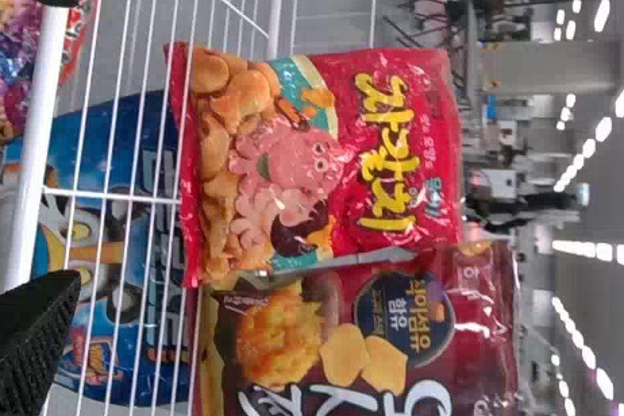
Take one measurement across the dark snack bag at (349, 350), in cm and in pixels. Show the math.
Actual size ≈ 22.7 cm
Edges: (201, 350), (513, 350)
Apparent size = 513 - 201 = 312 px
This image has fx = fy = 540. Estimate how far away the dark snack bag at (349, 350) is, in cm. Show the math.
Distance from the camera = focal length × actual size / apparent size = 540 × 22.7 / 312 = 39.3 cm
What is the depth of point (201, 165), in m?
0.375
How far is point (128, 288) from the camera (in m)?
0.447
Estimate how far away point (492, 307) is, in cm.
37.5
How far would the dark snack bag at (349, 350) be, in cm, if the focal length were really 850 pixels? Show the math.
Distance from the camera = focal length × actual size / apparent size = 850 × 22.7 / 312 = 61.8 cm
